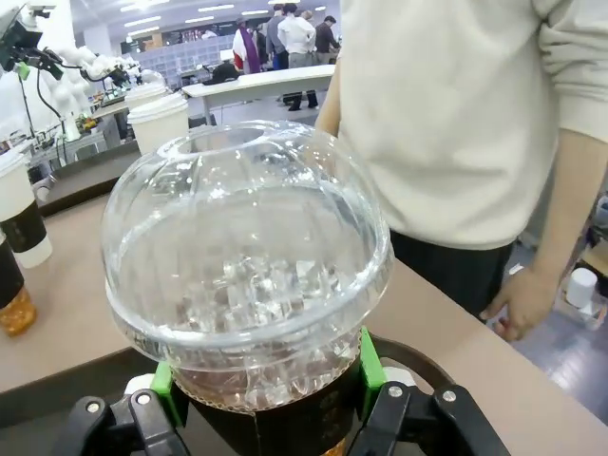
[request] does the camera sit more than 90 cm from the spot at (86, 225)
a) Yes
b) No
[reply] b)
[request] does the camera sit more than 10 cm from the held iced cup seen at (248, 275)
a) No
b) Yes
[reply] a)
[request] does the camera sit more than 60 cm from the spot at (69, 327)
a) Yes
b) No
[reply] b)
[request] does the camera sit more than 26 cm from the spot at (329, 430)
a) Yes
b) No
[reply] b)
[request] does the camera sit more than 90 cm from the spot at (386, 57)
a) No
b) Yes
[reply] a)
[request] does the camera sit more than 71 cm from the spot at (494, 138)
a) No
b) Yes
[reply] a)
